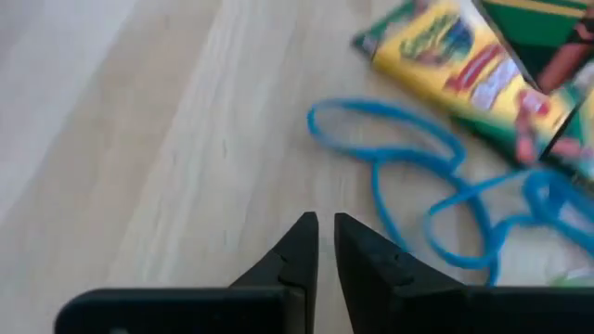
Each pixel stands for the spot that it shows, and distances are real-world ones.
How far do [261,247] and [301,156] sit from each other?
46 mm

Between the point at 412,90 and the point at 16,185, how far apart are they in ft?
0.624

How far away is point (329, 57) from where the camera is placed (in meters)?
0.171

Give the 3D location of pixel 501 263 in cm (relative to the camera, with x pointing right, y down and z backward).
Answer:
(8.7, 4.0, -12.8)

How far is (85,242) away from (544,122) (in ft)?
0.711

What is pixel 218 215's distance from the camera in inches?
4.98

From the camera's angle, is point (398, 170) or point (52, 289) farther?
point (398, 170)

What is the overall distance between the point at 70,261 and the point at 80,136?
2.22 inches

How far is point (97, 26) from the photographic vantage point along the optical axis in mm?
166

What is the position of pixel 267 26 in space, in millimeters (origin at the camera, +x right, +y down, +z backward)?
(-19, -85, -177)

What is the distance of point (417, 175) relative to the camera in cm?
14.2

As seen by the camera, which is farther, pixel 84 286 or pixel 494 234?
pixel 494 234

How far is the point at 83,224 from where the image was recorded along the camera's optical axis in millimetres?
120

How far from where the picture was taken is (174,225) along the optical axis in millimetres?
123

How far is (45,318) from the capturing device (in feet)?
0.345

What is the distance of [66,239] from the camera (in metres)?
0.117

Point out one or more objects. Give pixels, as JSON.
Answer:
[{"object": "blue band", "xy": [407, 176]}]

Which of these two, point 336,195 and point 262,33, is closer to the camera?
point 336,195
